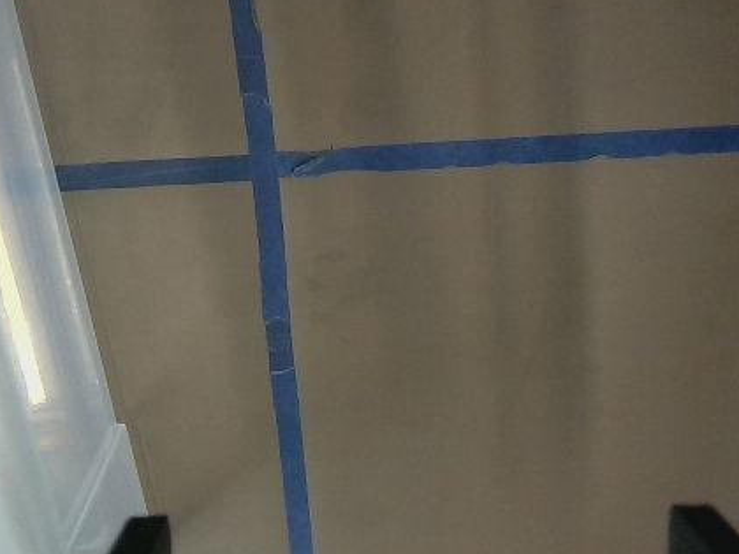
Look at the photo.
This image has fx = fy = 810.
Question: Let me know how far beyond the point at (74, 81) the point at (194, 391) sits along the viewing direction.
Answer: approximately 4.7 centimeters

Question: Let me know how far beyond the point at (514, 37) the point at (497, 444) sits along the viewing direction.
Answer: approximately 6.2 centimeters

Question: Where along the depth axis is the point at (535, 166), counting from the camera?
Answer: approximately 29.4 centimeters

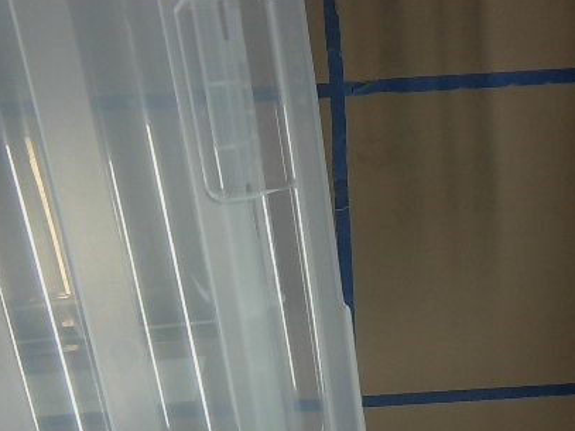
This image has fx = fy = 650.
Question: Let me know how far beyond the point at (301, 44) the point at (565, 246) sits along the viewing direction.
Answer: approximately 18.4 centimeters

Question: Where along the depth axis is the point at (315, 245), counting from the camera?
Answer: approximately 31.0 centimeters

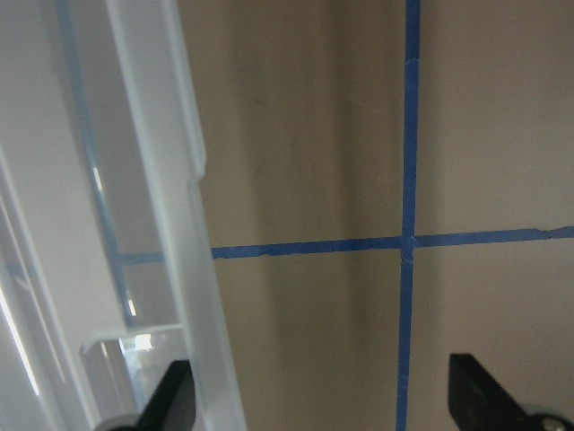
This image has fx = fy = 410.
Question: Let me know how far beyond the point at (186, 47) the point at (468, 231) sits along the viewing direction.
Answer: approximately 4.4 centimeters

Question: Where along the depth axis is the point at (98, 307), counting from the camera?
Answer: approximately 34.5 centimeters

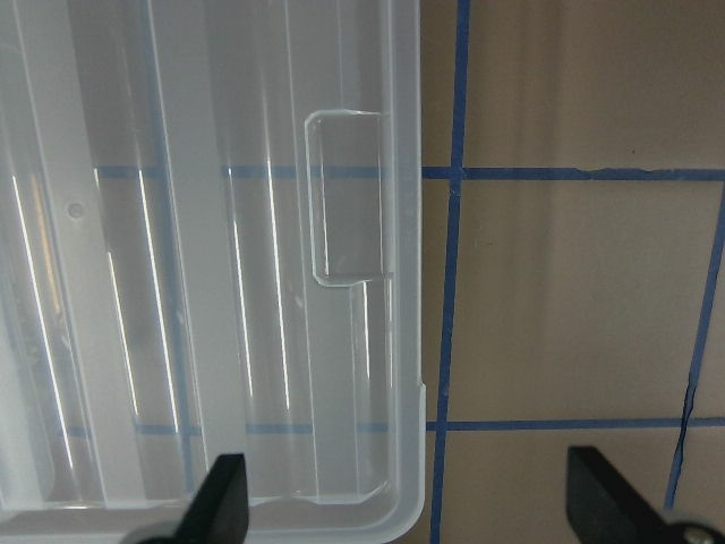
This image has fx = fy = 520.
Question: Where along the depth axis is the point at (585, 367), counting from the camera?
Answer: approximately 49.3 centimeters

